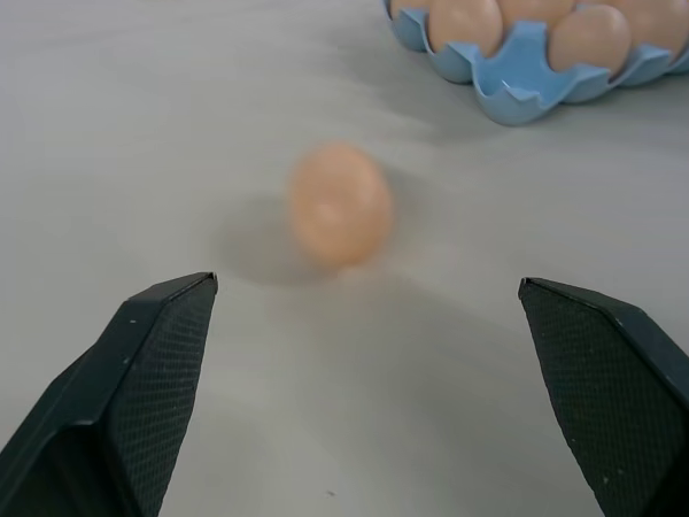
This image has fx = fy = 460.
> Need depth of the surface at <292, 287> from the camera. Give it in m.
The depth is 0.168 m.
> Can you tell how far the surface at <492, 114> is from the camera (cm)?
24.1 cm, roughly.
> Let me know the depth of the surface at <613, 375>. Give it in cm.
Approximately 7.0 cm.
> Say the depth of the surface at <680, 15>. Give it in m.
Roughly 0.243 m from the viewpoint.
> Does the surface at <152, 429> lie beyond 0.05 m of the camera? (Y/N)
Y
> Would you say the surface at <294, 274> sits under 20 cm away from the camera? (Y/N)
Y
